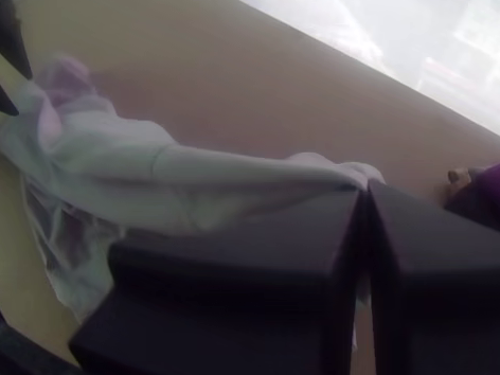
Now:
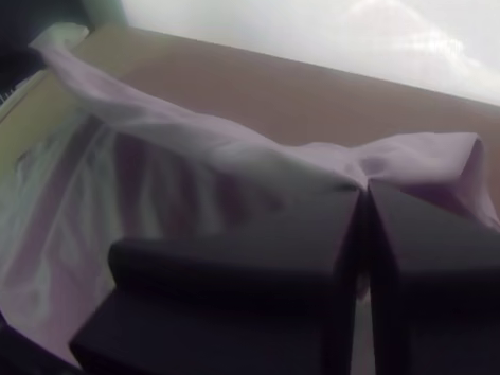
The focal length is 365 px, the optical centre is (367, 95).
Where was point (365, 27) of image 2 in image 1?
[327, 15]
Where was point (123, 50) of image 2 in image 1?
out of view
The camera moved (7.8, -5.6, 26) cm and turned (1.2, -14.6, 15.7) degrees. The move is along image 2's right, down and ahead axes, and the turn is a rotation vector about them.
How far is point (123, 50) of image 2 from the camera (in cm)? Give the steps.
Same point in image 1: out of view, so can't triangulate
Depth ≈ 52.9 cm
